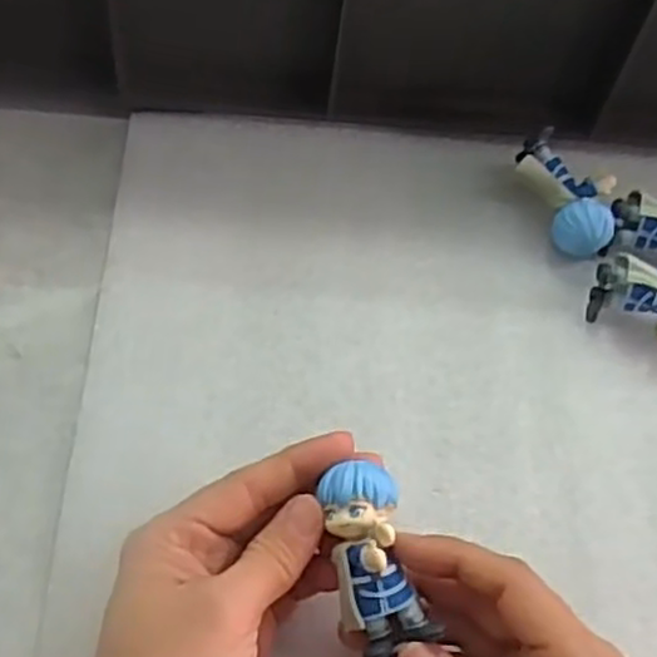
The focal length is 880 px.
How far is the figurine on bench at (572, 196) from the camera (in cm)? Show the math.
Edge pixels: (542, 128), (603, 255)
Physical span ≈ 6.7 cm
Span in the image = √((603 - 542)² + (255 - 128)²) = 141 px
Distance = focal length × physical span / span in the image = 880 × 6.7 / 141 = 41.8 cm
